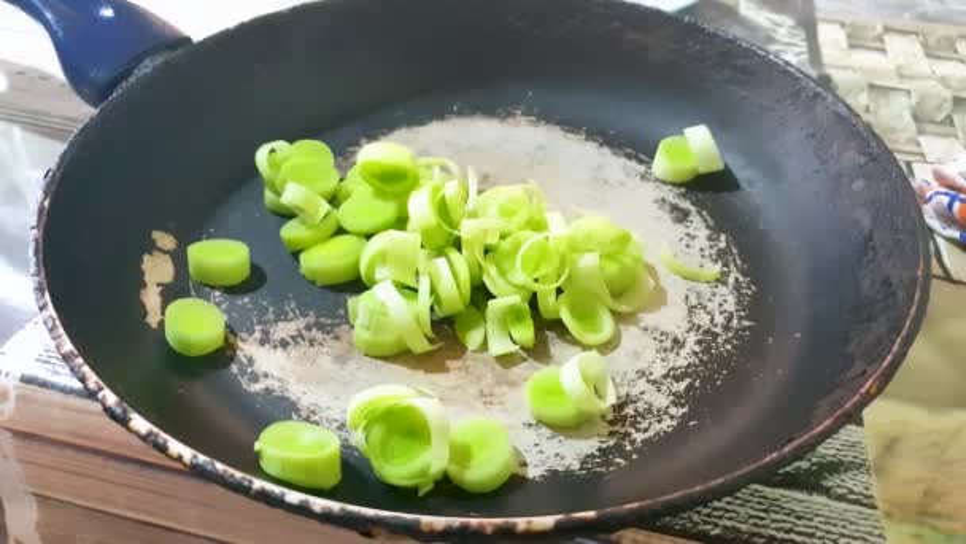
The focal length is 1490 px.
What depth does the camera see the sliced green onion at (409,442) at?
Approx. 41.1 cm
What depth does the camera see pixel (283,40) at?
Approx. 53.4 cm
What depth does the camera see pixel (682,349) at?
Approx. 45.7 cm
What depth does the camera see pixel (780,322) at?
Approx. 46.6 cm
What depth does the camera see pixel (32,436) at?
Approx. 43.8 cm
How long would a straight line from the sliced green onion at (409,442) to pixel (283,40) be?
Approx. 18.6 cm
